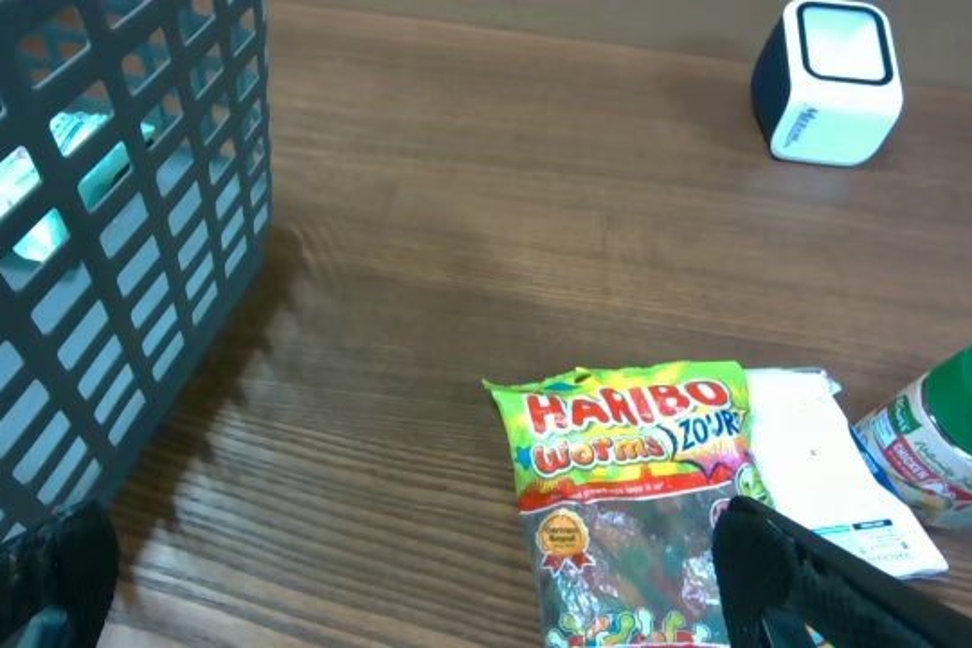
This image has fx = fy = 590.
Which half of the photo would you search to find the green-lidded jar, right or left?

right

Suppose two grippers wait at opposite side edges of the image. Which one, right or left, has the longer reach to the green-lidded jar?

left

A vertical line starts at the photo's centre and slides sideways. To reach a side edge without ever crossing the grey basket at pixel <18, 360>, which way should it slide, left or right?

right

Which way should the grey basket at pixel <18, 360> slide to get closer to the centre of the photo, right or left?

right

